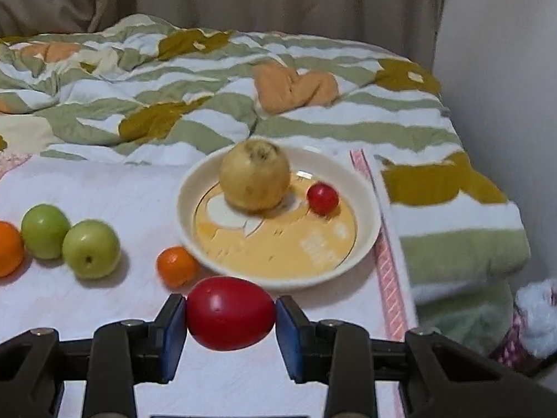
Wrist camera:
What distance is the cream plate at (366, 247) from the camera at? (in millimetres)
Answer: 345 mm
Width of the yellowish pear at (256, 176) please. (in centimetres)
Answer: 7.3 cm
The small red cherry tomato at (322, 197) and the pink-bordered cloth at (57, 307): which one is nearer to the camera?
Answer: the pink-bordered cloth
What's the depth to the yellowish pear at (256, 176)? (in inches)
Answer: 15.3 in
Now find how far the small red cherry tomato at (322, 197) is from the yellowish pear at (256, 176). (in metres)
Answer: 0.074 m
